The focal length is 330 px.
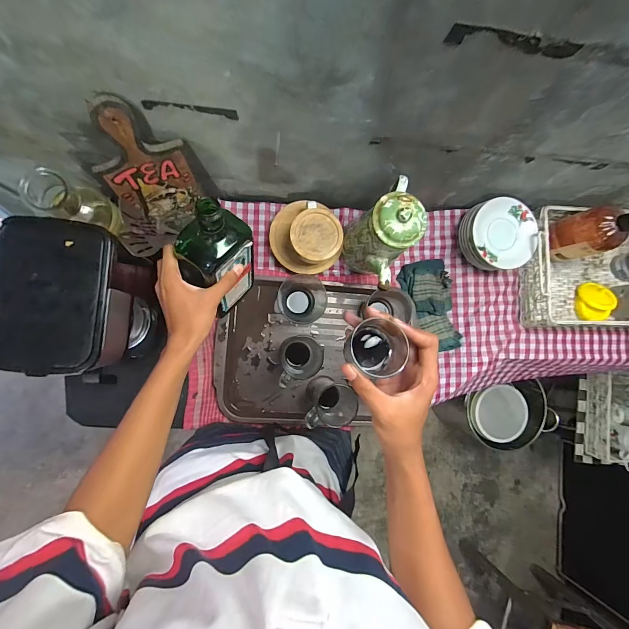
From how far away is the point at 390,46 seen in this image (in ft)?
1.16

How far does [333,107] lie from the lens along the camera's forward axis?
17.42 inches

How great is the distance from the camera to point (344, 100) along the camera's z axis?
1.408 feet

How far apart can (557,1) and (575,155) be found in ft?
1.09

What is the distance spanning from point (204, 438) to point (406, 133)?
1.915 feet

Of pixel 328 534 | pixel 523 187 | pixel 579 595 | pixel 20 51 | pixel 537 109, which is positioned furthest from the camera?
pixel 579 595

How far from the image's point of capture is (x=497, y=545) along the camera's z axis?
1.55 metres

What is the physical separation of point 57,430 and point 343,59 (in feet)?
5.20

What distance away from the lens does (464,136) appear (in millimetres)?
499

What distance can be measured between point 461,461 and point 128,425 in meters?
1.60

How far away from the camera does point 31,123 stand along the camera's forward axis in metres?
0.49

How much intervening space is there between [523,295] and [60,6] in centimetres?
88.3

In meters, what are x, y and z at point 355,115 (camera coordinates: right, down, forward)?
(0.058, -0.278, 0.456)

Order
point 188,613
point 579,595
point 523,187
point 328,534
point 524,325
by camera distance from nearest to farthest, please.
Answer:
point 188,613
point 328,534
point 523,187
point 524,325
point 579,595

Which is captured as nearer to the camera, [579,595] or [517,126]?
[517,126]

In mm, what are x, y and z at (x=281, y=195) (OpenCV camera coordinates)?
(-73, -263, 720)

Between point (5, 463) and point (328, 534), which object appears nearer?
point (328, 534)

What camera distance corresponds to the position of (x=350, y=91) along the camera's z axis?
0.41 meters

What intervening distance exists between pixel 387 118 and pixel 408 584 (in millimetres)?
566

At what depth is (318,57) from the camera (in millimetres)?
361

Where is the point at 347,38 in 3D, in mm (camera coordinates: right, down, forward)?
(34, -286, 340)

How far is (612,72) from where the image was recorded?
0.38 metres

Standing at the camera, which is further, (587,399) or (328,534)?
(587,399)
